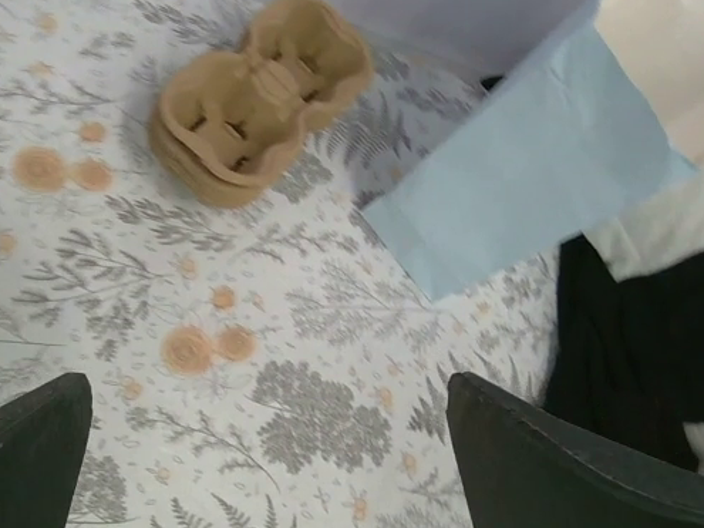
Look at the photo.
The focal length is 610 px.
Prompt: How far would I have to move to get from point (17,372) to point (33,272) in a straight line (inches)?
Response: A straight line from point (17,372) to point (33,272) would be 2.9 in long.

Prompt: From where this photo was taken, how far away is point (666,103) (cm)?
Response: Point (666,103) appears at a camera distance of 47.5 cm.

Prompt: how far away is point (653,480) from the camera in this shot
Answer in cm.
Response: The camera is separated from point (653,480) by 8.5 cm.

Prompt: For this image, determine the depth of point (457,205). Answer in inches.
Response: The estimated depth of point (457,205) from the camera is 20.0 in.

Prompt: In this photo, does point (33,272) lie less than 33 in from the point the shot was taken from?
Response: yes

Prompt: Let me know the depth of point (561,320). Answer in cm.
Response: The distance from the camera to point (561,320) is 66.5 cm.

